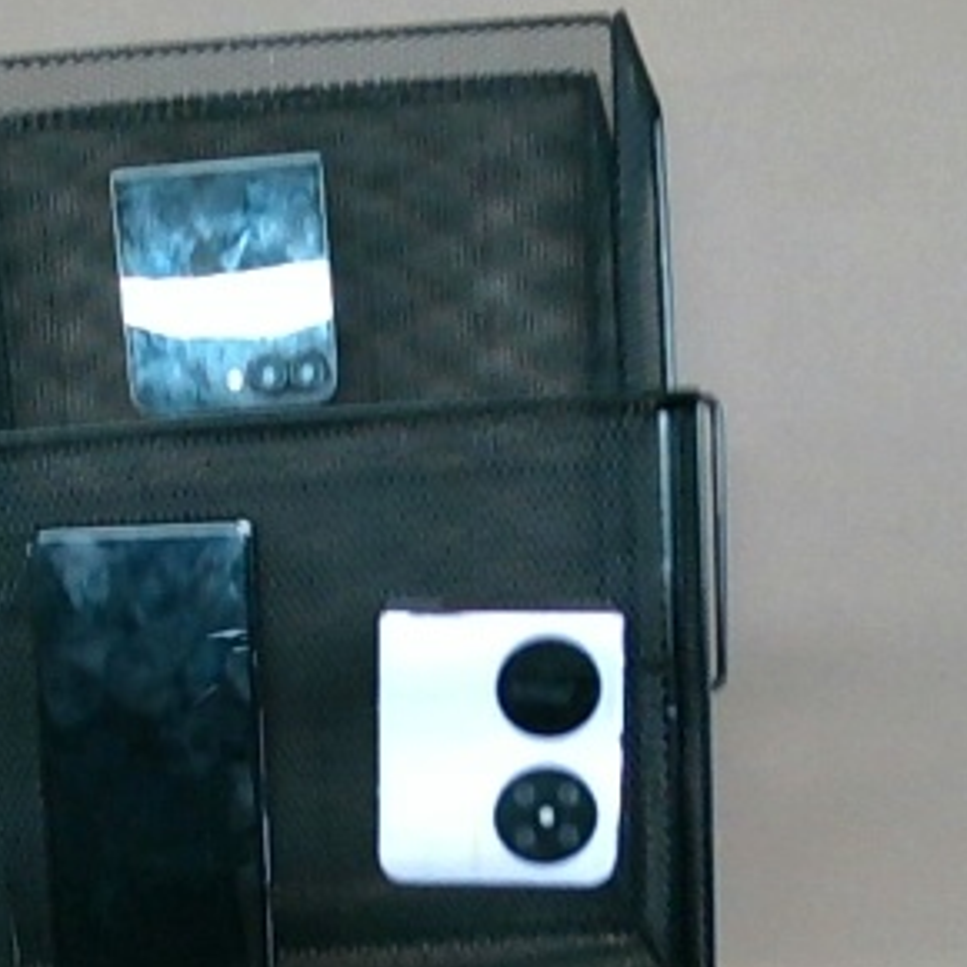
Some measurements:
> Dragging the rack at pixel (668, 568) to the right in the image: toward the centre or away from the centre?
away from the centre
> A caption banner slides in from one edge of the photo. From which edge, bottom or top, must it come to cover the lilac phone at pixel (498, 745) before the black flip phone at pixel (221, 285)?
bottom
